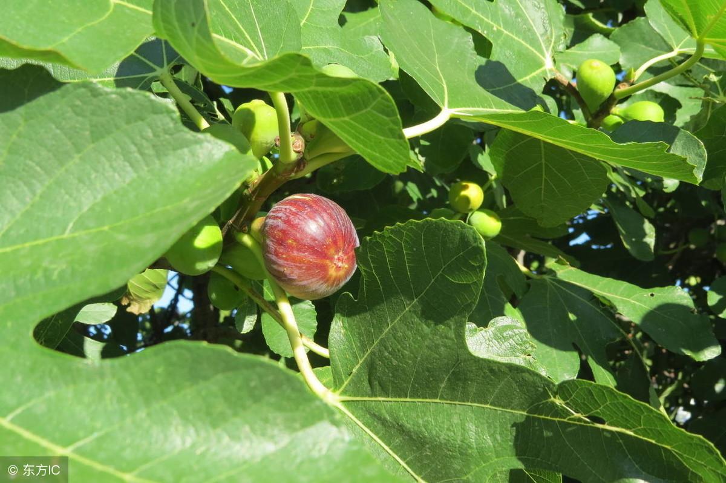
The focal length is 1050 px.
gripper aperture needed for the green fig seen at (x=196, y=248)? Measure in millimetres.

29 millimetres

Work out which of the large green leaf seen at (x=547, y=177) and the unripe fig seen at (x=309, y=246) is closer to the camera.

the unripe fig

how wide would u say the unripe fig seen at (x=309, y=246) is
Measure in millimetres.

46 millimetres

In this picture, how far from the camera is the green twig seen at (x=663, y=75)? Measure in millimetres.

626 millimetres

